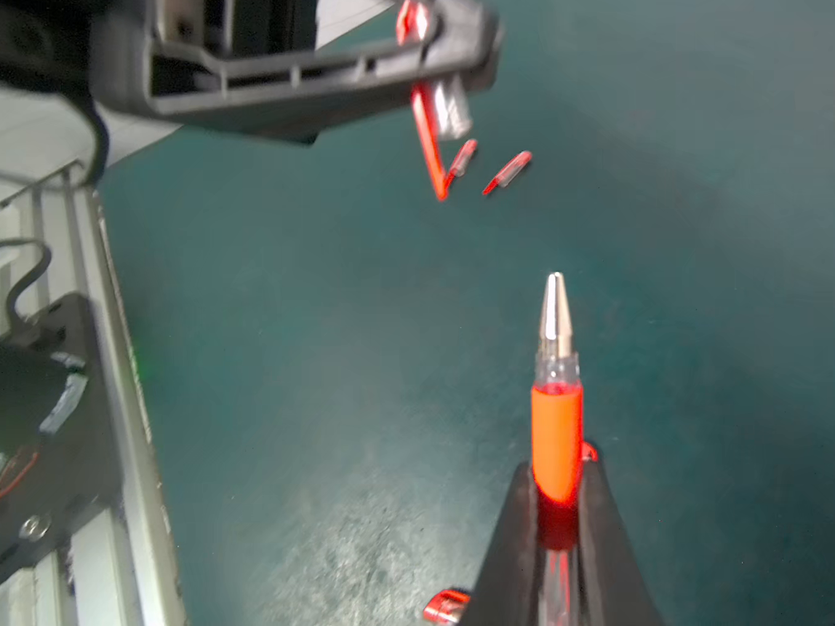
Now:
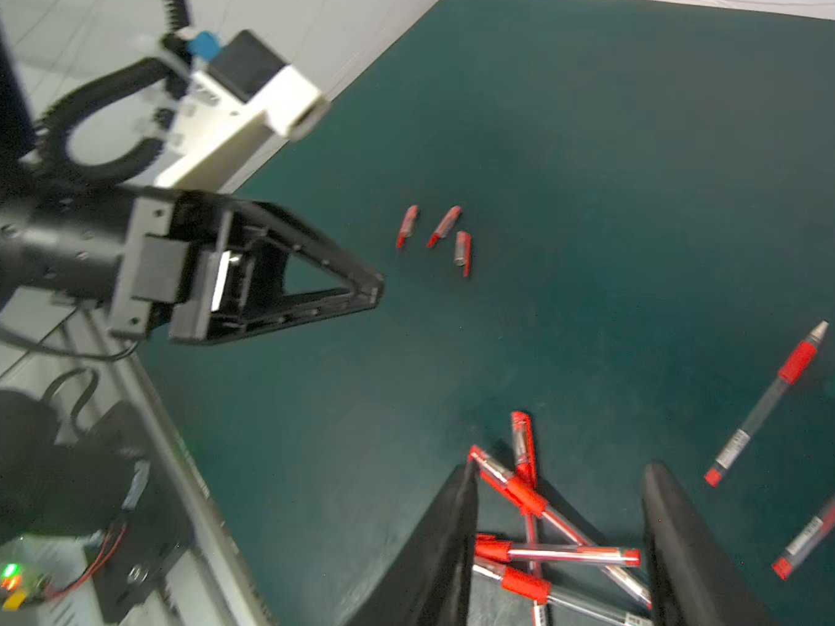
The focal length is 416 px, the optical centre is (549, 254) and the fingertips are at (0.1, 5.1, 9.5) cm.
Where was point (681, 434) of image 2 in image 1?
[825, 541]
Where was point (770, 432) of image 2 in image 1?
out of view
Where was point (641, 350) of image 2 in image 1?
[764, 399]
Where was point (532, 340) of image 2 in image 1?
[606, 344]
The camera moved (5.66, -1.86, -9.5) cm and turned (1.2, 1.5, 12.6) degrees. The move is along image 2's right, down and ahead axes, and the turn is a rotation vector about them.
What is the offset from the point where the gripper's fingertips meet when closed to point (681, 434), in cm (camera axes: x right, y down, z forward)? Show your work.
Same point in image 1: (825, 541)
Lens distortion: small
Without the rotation = (825, 541) rotated by (-1.2, -1.5, -12.6) degrees = (869, 482)
Disparity in x = 869 - 681 = 188 px
Pixels from centre = 869 - 549 = 320 px
Depth = (focal length * move right - pixels from centre * move ahead) / disparity = (416 * 5.66 - 320 * (-9.5)) / 188 = (2354.56 - (-3040)) / 188 = 5394.56 / 188 = 28.7 cm
Right of the camera ≈ 9.1 cm
Down from the camera ≈ 11.6 cm
Offset = (right, down, depth) - fingertips = (9.1, 11.6, 28.7) - (0.1, 5.1, 9.5) = (9.0, 6.5, 19.2) cm
Would closing now pinch that exact spot? no
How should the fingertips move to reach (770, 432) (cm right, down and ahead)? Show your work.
Same point in image 1: out of view, so can't triangulate
Depth by eye ≈ 27.9 cm
Right of the camera ≈ 14.8 cm
Down from the camera ≈ 11.2 cm
Offset = (right, down, depth) - fingertips = (14.8, 11.2, 27.9) - (0.1, 5.1, 9.5) = (14.7, 6.1, 18.4) cm
Would closing now pinch that exact spot? no
